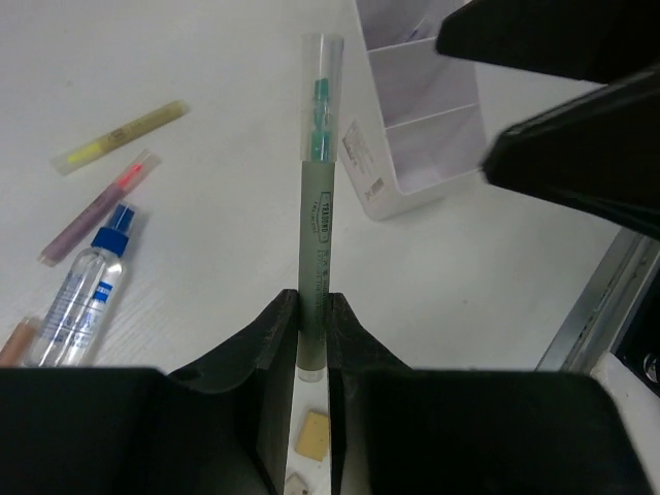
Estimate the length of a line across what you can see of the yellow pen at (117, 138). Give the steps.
Actual size ≈ 12.2 cm
Opposite edges: (55, 168), (188, 105)
Apparent size = √((188 - 55)² + (168 - 105)²) = 147 px
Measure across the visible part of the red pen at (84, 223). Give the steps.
Actual size ≈ 12.0 cm
Opposite edges: (44, 263), (154, 154)
Apparent size = √((154 - 44)² + (263 - 154)²) = 155 px
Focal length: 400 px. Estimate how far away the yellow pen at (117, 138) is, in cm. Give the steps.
Depth = focal length × actual size / apparent size = 400 × 12.2 / 147 = 33.2 cm
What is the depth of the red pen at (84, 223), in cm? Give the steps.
Depth = focal length × actual size / apparent size = 400 × 12.0 / 155 = 31.0 cm
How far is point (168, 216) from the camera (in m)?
0.33
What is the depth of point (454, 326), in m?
0.37
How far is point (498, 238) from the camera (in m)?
0.40
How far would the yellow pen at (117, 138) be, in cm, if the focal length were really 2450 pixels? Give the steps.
Depth = focal length × actual size / apparent size = 2450 × 12.2 / 147 = 203.3 cm
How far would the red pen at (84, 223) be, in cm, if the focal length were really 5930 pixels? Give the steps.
Depth = focal length × actual size / apparent size = 5930 × 12.0 / 155 = 459.1 cm
